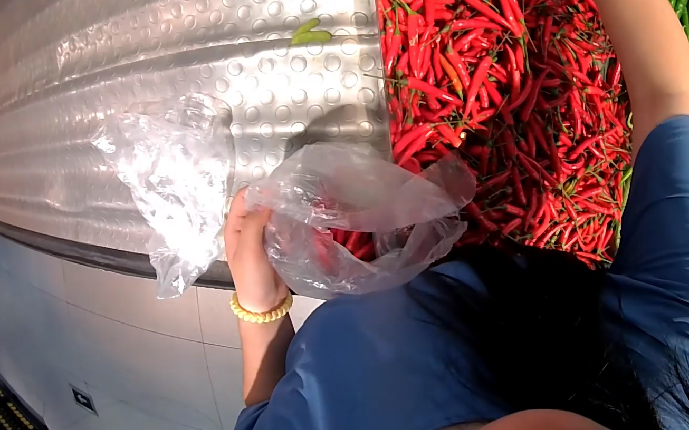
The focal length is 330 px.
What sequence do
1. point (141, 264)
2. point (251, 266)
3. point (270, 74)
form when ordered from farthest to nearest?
point (141, 264) > point (270, 74) > point (251, 266)

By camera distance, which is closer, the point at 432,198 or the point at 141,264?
the point at 432,198

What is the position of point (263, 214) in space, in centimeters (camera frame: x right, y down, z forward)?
(-7.2, 0.1, 28.6)

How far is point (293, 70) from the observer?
38.9 cm

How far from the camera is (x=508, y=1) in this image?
0.267 m

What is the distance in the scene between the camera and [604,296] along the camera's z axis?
5.92 inches

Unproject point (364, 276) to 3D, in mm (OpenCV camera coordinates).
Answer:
(15, 50, 261)

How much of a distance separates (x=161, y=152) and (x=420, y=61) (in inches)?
15.35

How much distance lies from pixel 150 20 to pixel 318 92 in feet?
0.965

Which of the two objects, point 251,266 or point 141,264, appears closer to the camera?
point 251,266

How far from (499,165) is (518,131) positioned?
50mm

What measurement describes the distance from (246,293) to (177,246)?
0.850ft

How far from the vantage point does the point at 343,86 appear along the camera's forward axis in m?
0.402

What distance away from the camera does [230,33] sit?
0.370 meters

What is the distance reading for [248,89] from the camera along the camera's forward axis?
404 millimetres

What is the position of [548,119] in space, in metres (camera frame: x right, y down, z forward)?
(0.248, -0.112, 0.328)

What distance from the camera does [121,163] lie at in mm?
418

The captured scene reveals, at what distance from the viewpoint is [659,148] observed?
0.482 ft

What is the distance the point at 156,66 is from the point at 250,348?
40.5 centimetres

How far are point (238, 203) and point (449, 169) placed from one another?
0.229 m

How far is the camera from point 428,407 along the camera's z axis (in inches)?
6.54

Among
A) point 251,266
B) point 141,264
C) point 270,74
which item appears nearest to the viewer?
point 251,266
